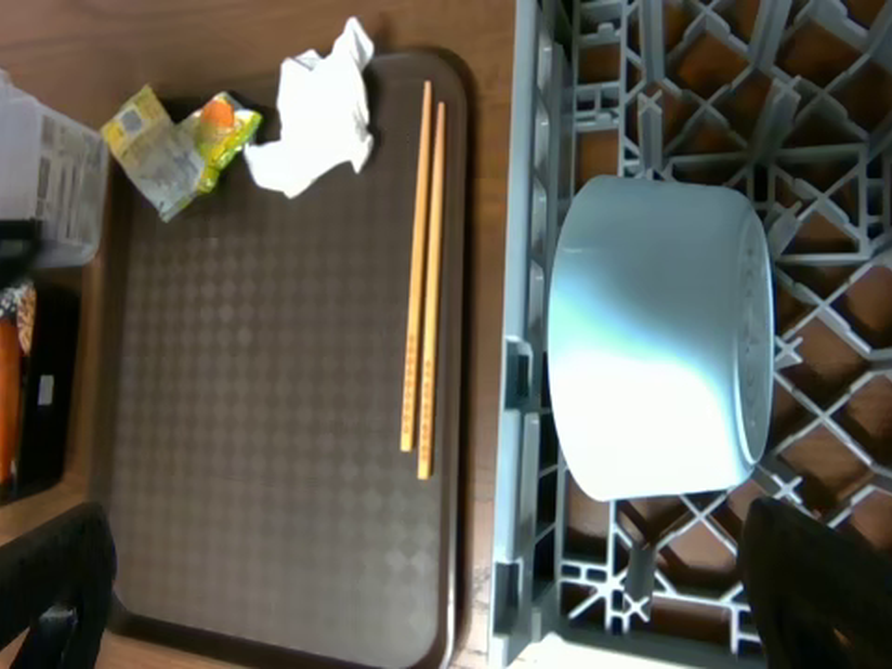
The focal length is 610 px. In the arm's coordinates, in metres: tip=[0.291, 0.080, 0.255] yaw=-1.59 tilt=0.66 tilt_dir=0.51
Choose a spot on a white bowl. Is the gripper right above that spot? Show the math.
White bowl: pixel (658, 346)
Where the gripper would land: (604, 450)
Offset right in the picture ≈ 0.033 m
Offset up in the picture ≈ 0.040 m
Picture right, in the arm's axes = (cos(yaw), sin(yaw)) = (cos(-1.59), sin(-1.59)) = (-0.019, -1.000)
Picture up, in the arm's axes = (-sin(yaw), cos(yaw)) = (1.000, -0.019)
Move = offset right * picture right + offset up * picture up = 0.033 * (-0.019, -1.000) + 0.040 * (1.000, -0.019) = (0.039, -0.034) m
Goal = tip + move = (0.291, 0.080) + (0.039, -0.034) = (0.330, 0.046) m
Length of the move = sqrt(0.039^2 + (-0.034)^2) = 0.052 m
Lined up (within 0.02 m)? 0.052 >= 0.02, so no
